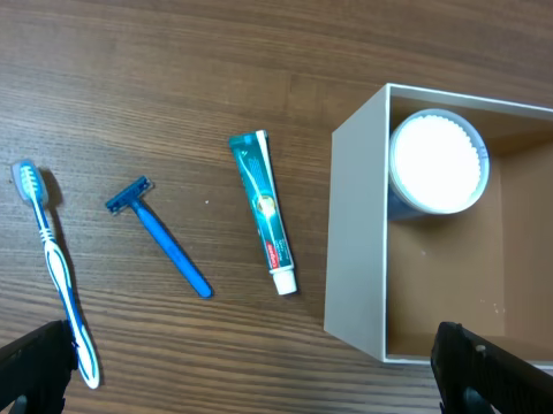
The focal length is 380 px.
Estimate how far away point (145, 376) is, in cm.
30.0
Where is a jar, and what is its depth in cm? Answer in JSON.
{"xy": [439, 160], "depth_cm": 27.9}
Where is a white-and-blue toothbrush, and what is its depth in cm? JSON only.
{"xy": [58, 270], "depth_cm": 29.1}
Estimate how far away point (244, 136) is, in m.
0.334
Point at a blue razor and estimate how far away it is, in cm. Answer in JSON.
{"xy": [159, 237], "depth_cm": 30.2}
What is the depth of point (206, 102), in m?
0.341
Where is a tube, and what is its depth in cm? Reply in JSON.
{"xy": [264, 214], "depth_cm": 31.6}
